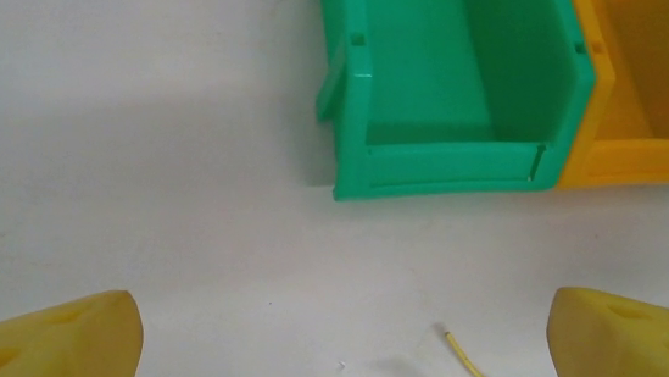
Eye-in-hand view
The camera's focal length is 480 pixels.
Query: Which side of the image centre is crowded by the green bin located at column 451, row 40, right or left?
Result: right
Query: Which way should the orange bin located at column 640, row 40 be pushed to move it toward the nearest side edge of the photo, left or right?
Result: right
